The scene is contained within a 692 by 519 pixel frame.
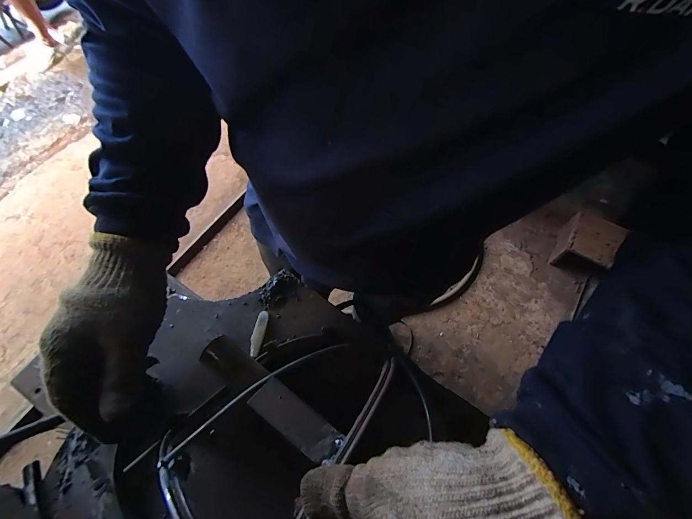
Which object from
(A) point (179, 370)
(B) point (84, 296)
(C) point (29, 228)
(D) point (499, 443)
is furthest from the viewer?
(C) point (29, 228)

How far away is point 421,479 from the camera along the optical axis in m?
0.156

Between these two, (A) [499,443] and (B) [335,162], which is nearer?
(A) [499,443]

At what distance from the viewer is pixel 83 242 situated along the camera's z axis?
1.423 metres

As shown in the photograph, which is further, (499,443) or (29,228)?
(29,228)

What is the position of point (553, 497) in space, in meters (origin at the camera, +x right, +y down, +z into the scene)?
(0.083, 0.095, 0.131)

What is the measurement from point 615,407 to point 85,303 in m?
0.323

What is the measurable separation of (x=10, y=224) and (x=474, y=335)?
2156 mm

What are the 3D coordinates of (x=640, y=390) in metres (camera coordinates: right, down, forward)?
(0.130, 0.058, 0.145)

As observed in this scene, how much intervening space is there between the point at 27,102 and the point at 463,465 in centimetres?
292.4

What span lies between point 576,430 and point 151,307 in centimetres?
28.6

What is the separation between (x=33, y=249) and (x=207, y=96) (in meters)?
1.670

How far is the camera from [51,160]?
1788 mm

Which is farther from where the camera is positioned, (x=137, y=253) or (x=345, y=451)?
(x=137, y=253)

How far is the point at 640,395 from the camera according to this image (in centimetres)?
14.4

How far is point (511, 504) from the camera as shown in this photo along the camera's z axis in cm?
13.6

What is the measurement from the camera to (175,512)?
20.6 cm

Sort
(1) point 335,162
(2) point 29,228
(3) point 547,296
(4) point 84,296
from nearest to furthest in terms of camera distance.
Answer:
(1) point 335,162
(4) point 84,296
(3) point 547,296
(2) point 29,228

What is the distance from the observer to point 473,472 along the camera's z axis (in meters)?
0.150

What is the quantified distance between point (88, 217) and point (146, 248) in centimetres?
164.2

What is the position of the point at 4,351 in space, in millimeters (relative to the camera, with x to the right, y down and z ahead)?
(-1256, 340, 1211)

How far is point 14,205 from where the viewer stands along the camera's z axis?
1617 millimetres

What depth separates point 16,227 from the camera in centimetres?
155.0
